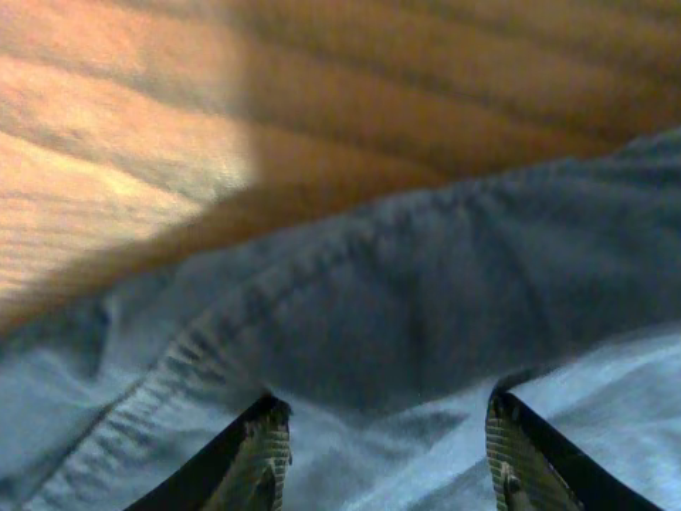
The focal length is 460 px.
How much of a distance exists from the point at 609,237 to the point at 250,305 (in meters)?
0.086

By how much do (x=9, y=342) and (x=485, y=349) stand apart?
0.392 ft

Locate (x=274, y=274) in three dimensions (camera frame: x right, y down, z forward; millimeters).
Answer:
(-15, 4, 110)

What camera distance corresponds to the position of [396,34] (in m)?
0.092

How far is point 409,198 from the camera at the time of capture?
103mm

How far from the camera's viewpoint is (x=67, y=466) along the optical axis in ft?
0.437

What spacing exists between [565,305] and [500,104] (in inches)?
1.94

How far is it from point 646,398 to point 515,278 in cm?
5.7

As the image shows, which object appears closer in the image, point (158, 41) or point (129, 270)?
point (158, 41)

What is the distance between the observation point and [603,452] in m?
0.126

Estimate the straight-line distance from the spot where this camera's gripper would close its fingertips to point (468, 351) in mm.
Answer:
29

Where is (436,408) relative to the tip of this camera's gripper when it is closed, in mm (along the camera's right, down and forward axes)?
(15, 5, 19)

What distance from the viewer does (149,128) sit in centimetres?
10.3

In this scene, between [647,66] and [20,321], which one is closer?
[647,66]

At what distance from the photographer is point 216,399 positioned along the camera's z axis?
118 mm

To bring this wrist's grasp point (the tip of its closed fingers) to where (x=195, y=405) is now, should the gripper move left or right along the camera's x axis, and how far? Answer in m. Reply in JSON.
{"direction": "left", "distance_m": 0.045}

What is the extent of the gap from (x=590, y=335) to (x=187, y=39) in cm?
11.1

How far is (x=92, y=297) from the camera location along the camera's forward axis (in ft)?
0.395

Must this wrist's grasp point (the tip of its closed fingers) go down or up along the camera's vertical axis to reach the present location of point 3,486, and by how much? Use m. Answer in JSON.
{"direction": "down", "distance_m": 0.032}

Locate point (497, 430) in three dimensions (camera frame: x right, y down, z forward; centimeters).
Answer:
(3.0, 3.3, 8.4)

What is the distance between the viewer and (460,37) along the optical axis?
3.58 inches

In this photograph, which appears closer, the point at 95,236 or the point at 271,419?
the point at 271,419

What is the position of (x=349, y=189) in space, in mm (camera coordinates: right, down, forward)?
(2, -15, 105)

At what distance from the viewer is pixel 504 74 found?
9.3 centimetres

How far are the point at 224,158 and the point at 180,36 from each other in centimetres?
2.5
